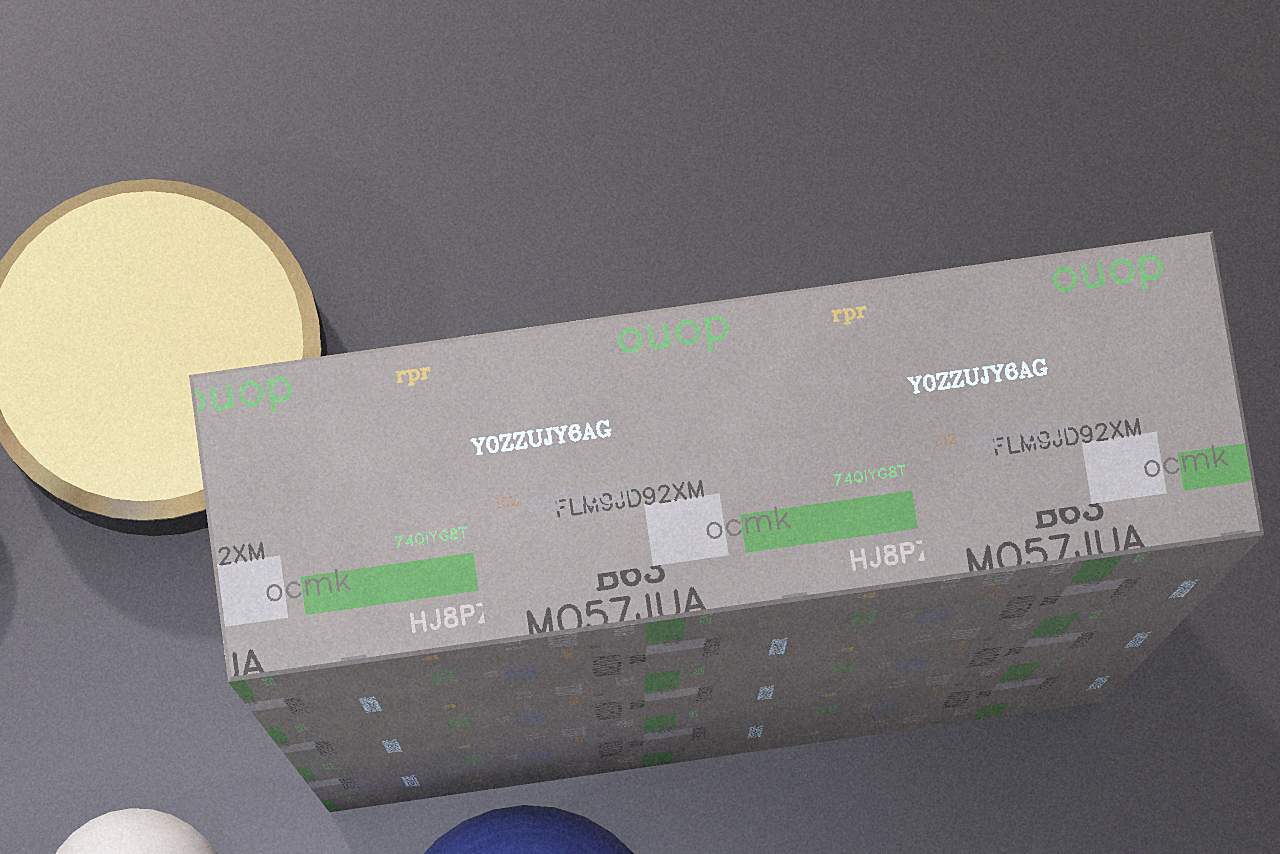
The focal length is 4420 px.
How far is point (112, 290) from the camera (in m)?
1.081
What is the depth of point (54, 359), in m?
1.078
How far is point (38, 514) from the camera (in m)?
1.107
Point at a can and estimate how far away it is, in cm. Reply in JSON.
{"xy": [135, 342], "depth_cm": 107.9}
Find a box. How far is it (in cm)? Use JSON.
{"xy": [725, 520], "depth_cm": 82.2}
